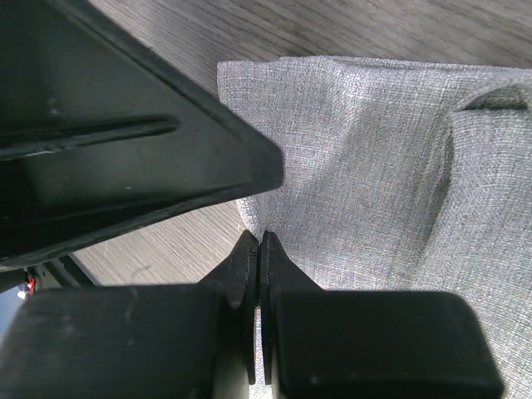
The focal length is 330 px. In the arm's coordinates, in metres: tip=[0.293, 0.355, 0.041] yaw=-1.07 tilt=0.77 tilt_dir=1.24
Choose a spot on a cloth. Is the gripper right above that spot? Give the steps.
Cloth: pixel (405, 193)
Where the gripper would land: (286, 221)
Error right in the picture ≈ 0.055 m
Error up in the picture ≈ 0.026 m
Picture right, in the arm's axes = (cos(yaw), sin(yaw)) = (cos(-1.07), sin(-1.07)) = (0.480, -0.877)
Picture up, in the arm's axes = (-sin(yaw), cos(yaw)) = (0.877, 0.480)
Move = error right * picture right + error up * picture up = 0.055 * (0.480, -0.877) + 0.026 * (0.877, 0.480) = (0.049, -0.036) m
New position = tip + move = (0.293, 0.355) + (0.049, -0.036) = (0.342, 0.319) m
Distance to move = sqrt(0.049^2 + (-0.036)^2) = 0.061 m
Lined up (within 0.02 m)? 0.061 >= 0.02, so no
